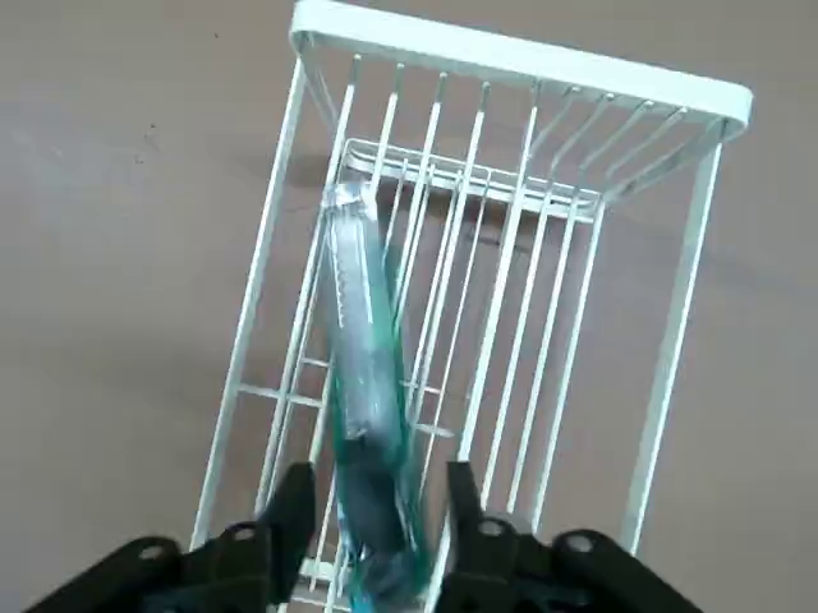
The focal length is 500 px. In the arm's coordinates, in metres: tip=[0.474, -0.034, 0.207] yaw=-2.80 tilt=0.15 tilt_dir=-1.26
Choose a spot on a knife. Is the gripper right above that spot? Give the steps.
Knife: at (364, 385)
Where the gripper would land: (386, 462)
Gap right in the picture ≈ -0.008 m
Gap up in the picture ≈ 0.027 m
Picture right, in the arm's axes = (cos(yaw), sin(yaw)) = (cos(-2.80), sin(-2.80)) = (-0.942, -0.335)
Picture up, in the arm's axes = (-sin(yaw), cos(yaw)) = (0.335, -0.942)
Move = gap right × picture right + gap up × picture up = -0.008 × (-0.942, -0.335) + 0.027 × (0.335, -0.942) = (0.017, -0.023) m
Target = tip + move = (0.474, -0.034) + (0.017, -0.023) = (0.491, -0.057) m
Length of the move = √(0.017² + (-0.023)²) = 0.029 m
Lined up (within 0.02 m)? 0.029 ≥ 0.02, so no
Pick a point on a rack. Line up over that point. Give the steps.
Rack: at (511, 58)
Where the gripper would land: (386, 462)
Gap right in the picture ≈ 0.046 m
Gap up in the picture ≈ 0.146 m
Picture right, in the arm's axes = (cos(yaw), sin(yaw)) = (cos(-2.80), sin(-2.80)) = (-0.942, -0.335)
Picture up, in the arm's axes = (-sin(yaw), cos(yaw)) = (0.335, -0.942)
Move = gap right × picture right + gap up × picture up = 0.046 × (-0.942, -0.335) + 0.146 × (0.335, -0.942) = (0.006, -0.153) m
Target = tip + move = (0.474, -0.034) + (0.006, -0.153) = (0.480, -0.187) m
Length of the move = √(0.006² + (-0.153)²) = 0.153 m
Lined up already (within 0.02 m)? 0.153 ≥ 0.02, so no
